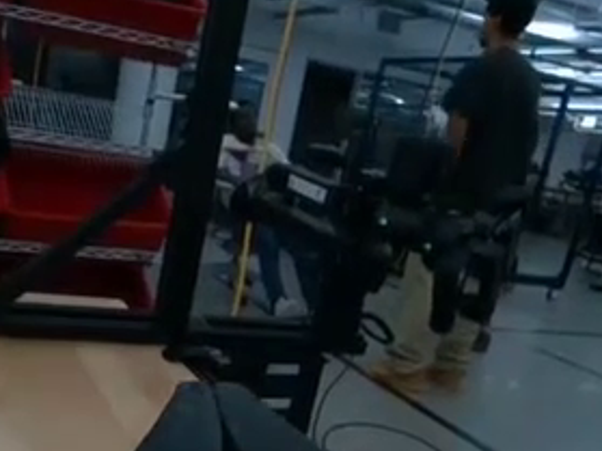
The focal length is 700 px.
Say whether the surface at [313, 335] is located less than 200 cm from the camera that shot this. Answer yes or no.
Yes.

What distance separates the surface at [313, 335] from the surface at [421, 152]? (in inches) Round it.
Close to 11 in.

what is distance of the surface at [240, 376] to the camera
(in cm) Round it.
I'd estimate 87 cm.

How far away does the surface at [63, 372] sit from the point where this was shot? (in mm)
About 652 mm.

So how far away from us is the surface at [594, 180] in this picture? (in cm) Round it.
Close to 613 cm.

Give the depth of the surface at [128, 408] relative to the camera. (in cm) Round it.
61 cm from the camera.

